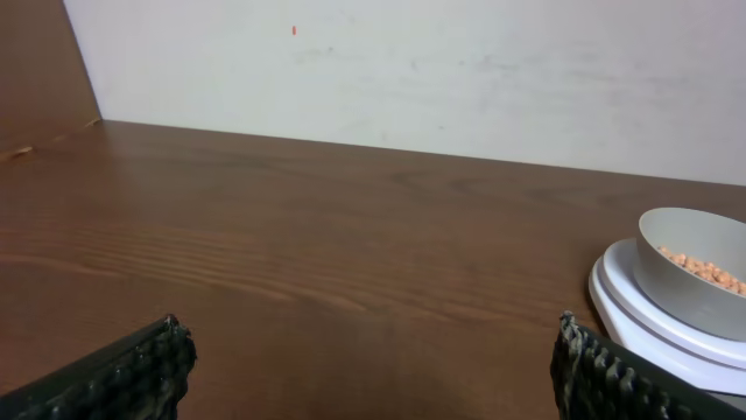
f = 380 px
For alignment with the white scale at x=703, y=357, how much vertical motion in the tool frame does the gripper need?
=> 5 in down.
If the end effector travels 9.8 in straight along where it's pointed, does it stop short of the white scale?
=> No.
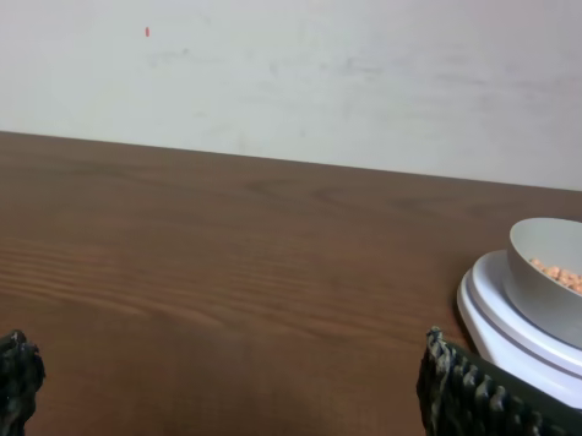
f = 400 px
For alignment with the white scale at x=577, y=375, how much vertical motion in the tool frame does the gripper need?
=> 5 in down.
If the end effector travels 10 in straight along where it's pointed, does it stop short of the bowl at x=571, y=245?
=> No.
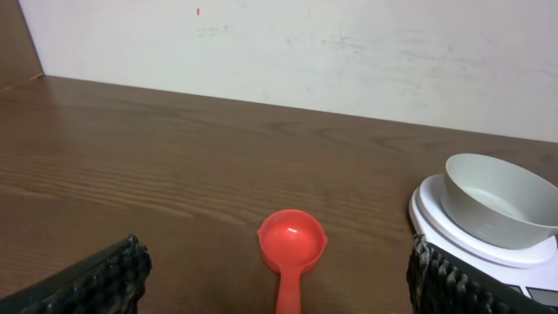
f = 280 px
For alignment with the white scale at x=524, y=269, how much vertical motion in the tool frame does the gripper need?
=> 6 in down.
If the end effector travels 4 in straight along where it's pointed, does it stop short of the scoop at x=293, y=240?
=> Yes.
